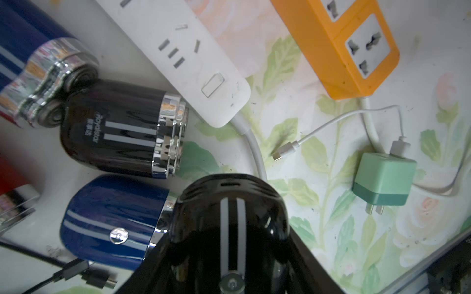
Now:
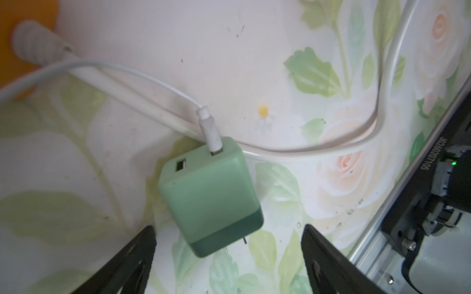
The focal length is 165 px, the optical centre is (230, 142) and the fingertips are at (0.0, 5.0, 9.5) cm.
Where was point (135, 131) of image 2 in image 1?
[355, 132]
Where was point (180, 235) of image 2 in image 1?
[343, 193]
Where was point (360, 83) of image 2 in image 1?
[450, 162]
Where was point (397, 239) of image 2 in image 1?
[438, 283]
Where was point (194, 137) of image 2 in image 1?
[376, 147]
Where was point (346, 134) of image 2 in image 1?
[432, 187]
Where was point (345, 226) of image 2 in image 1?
[410, 250]
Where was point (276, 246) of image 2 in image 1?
[374, 234]
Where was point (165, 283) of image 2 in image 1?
[325, 216]
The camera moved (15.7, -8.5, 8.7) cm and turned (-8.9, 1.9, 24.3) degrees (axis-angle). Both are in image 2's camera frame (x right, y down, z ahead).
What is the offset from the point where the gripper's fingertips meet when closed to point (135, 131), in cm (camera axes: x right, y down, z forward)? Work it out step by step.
Same point in image 1: (355, 132)
Lens distortion: small
Corrected for the turn = (355, 132) rotated by (8.9, -1.9, -24.3) degrees = (331, 56)
Shift in x = 331 - 135 = 196 px
Pixels from centre = 331 - 230 = 101 px
Depth = (focal length * move right - pixels from centre * move ahead) / shift = (165 * 15.7 - 101 * 8.7) / 196 = (2590.5 - 878.7) / 196 = 1711.8 / 196 = 8.7 cm
Right of the camera = (x - centre x) * depth / focal length = (135 - 230) * 8.7 / 165 = -5.0 cm
Down from the camera = (y - centre y) * depth / focal length = (131 - 142) * 8.7 / 165 = -0.6 cm
Offset = (right, down, depth) - fingertips = (-5.0, -0.6, 8.7) - (0.0, 5.0, 9.5) = (-5.0, -5.6, -0.8) cm
Would closing now pinch that exact spot? no
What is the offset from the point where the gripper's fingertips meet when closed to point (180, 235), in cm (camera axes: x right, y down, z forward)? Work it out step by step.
Same point in image 1: (343, 193)
Lens distortion: small
Corrected for the turn = (343, 193) rotated by (8.9, -1.9, -24.3) degrees = (339, 119)
Shift in x = 339 - 180 = 159 px
Pixels from centre = 339 - 230 = 109 px
Depth = (focal length * move right - pixels from centre * move ahead) / shift = (165 * 15.7 - 109 * 8.7) / 159 = (2590.5 - 948.3) / 159 = 1642.2 / 159 = 10.3 cm
Right of the camera ~ -3.1 cm
Down from the camera ~ 5.5 cm
Offset = (right, down, depth) - fingertips = (-3.1, 5.5, 10.3) - (0.0, 5.0, 9.5) = (-3.1, 0.5, 0.8) cm
Would closing now pinch that exact spot? maybe
